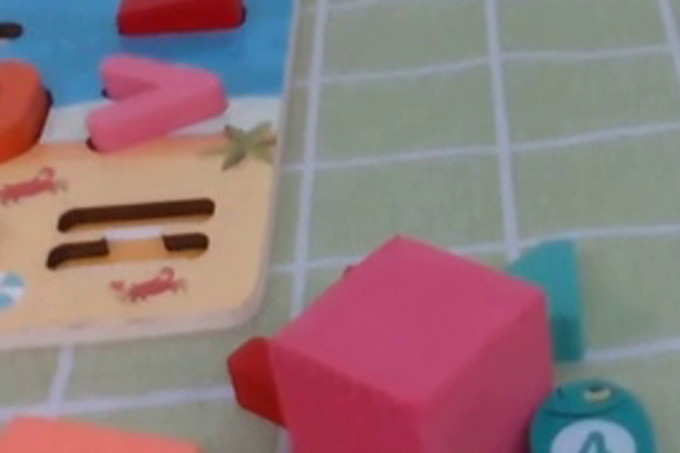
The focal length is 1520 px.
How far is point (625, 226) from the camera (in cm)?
38.2
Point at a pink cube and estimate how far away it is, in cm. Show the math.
Location: (410, 375)
Edge pixels: (293, 321), (524, 437)
Size in pixels = sqrt((524 - 293)^2 + (437 - 321)^2) = 258 px
Real size: about 5.3 cm
Depth = focal length * real size / size in pixels = 1520 * 5.3 / 258 = 31.2 cm
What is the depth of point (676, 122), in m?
0.416
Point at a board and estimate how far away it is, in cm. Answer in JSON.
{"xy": [137, 241], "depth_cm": 37.8}
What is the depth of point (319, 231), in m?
0.385
